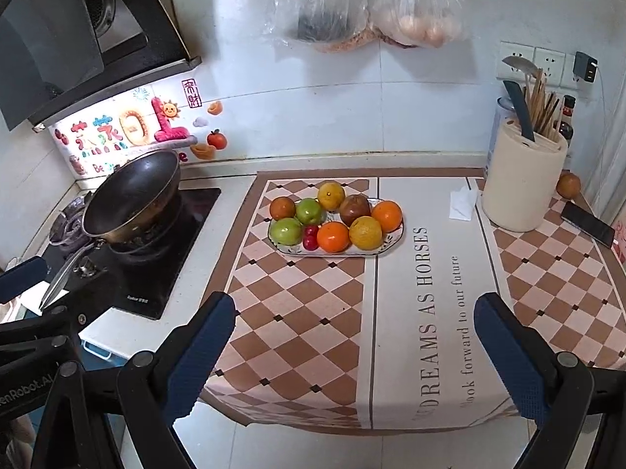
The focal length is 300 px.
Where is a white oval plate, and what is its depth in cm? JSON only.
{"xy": [395, 238], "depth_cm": 57.8}
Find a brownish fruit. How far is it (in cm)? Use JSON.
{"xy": [354, 209], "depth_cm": 59.4}
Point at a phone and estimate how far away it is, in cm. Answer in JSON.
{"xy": [587, 224], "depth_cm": 56.8}
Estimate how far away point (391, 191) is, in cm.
71.2
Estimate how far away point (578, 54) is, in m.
0.490
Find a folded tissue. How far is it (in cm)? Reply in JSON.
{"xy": [462, 204], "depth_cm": 63.7}
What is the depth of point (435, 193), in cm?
69.6
